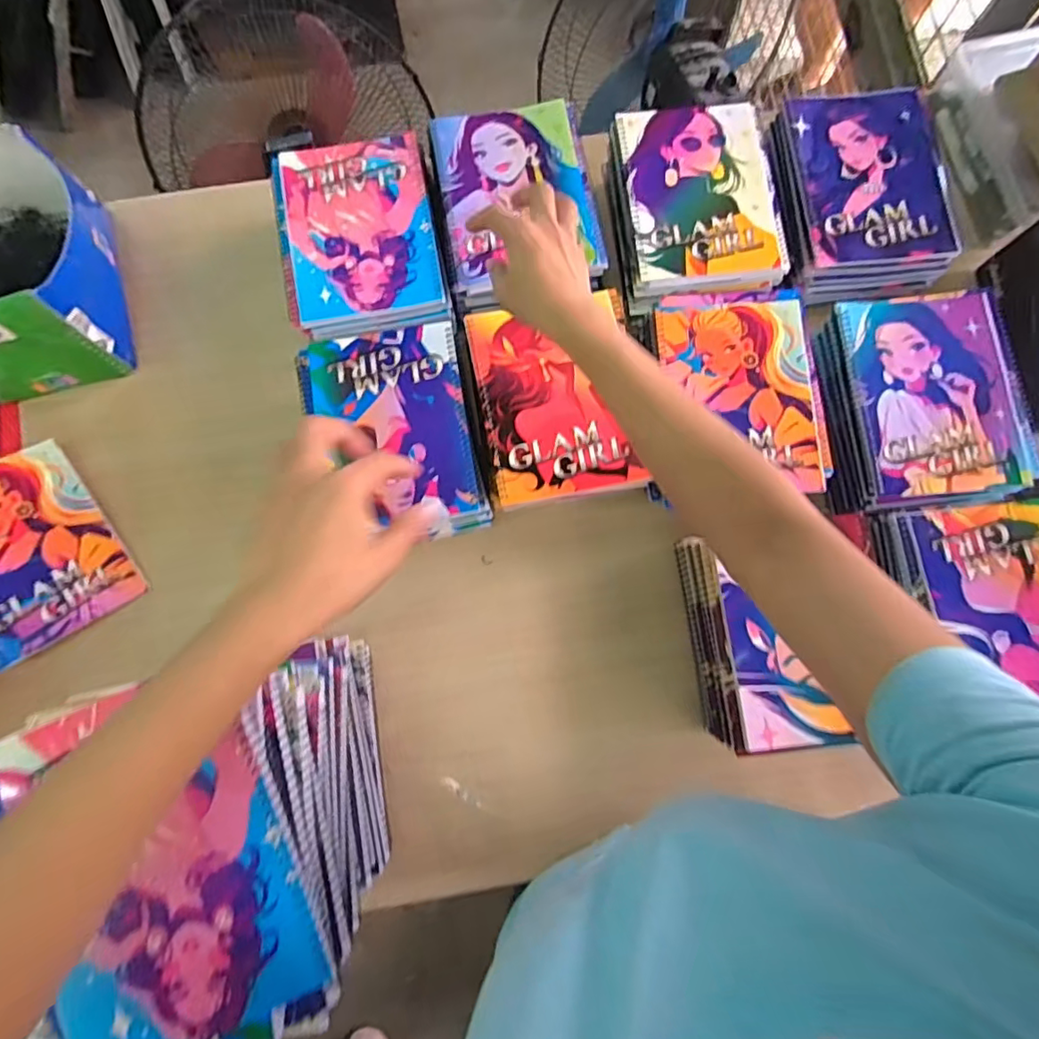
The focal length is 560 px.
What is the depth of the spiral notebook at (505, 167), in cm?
59.6
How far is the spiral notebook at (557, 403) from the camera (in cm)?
53.7
